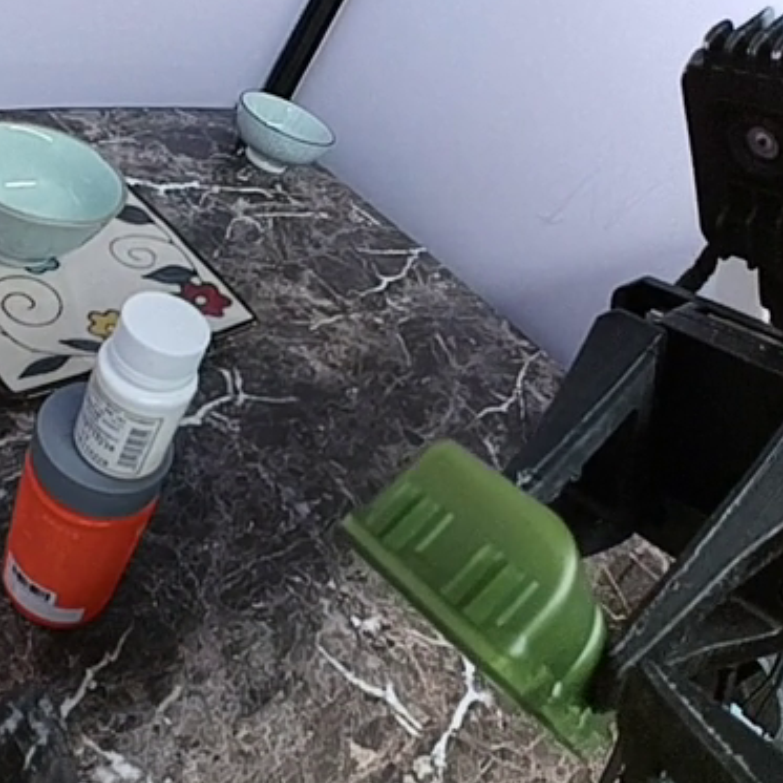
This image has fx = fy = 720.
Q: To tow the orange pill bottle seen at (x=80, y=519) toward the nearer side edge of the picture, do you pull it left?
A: Yes.
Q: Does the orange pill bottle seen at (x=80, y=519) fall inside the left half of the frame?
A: Yes.
